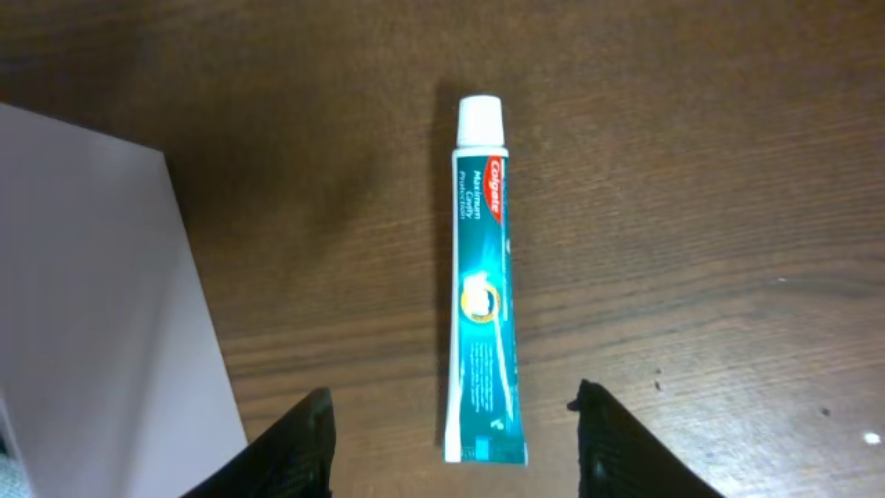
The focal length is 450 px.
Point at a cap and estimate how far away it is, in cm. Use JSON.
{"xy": [480, 122], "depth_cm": 16.8}
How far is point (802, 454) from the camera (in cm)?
18.6
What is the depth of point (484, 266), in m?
0.169
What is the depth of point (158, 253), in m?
0.169
